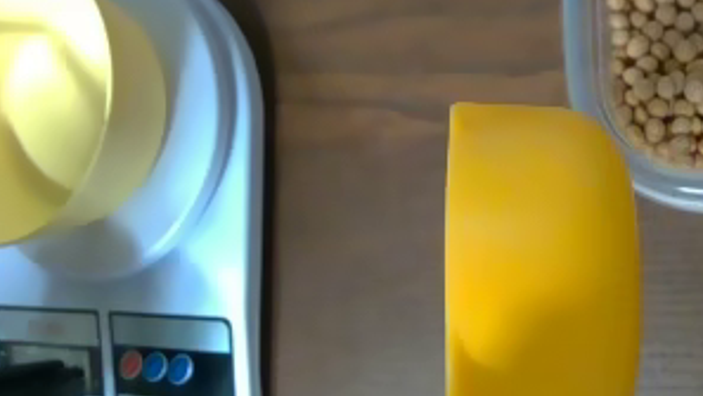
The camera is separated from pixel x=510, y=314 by 10.5 centimetres.
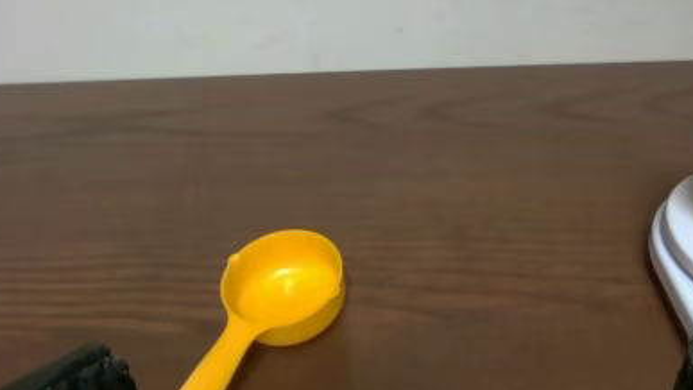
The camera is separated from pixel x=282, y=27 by 59.1 centimetres.
